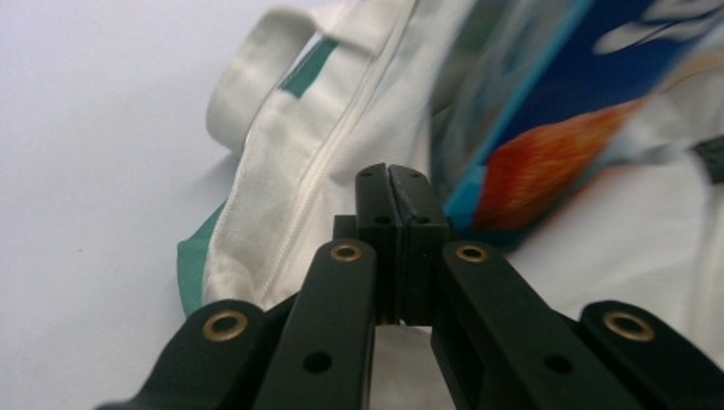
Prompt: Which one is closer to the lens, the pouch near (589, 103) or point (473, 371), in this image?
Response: point (473, 371)

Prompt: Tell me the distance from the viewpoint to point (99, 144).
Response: ~207 millimeters

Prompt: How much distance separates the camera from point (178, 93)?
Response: ~235 millimeters

